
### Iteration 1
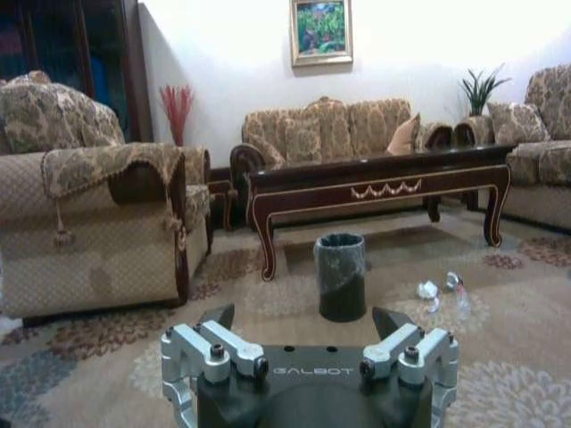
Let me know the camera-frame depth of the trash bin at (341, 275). 125 cm
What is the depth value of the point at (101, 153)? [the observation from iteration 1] 134 cm
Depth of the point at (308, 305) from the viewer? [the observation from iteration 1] 144 cm

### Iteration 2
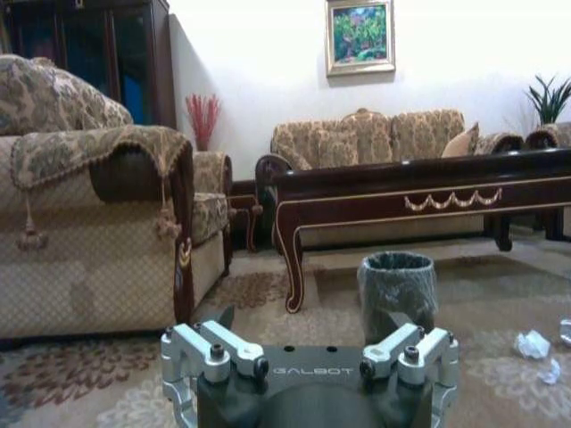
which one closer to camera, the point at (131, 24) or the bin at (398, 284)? The bin at (398, 284)
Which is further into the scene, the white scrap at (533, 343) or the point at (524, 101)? The point at (524, 101)
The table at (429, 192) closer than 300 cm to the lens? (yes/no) Yes
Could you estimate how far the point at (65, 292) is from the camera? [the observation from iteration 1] 146 cm
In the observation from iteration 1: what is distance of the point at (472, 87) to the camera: 374 cm
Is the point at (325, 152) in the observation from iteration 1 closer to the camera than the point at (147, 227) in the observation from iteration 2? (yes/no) No
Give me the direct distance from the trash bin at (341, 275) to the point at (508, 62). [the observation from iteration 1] 403 cm
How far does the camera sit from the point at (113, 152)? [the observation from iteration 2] 101 cm
